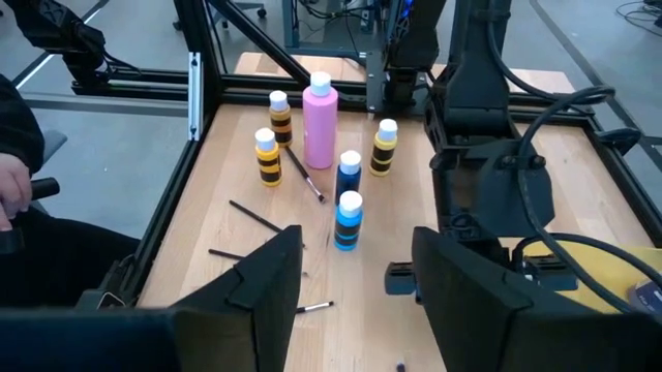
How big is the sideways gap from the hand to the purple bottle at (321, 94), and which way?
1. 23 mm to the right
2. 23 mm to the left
2
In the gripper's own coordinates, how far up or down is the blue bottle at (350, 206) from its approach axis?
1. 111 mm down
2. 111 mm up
1
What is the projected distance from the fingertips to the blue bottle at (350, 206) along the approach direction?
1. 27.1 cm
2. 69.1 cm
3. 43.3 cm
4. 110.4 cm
1
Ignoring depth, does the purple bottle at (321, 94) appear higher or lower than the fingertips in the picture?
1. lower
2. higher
2
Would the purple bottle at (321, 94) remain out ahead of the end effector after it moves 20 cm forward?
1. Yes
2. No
1
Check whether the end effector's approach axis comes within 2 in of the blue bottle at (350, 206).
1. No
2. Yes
1
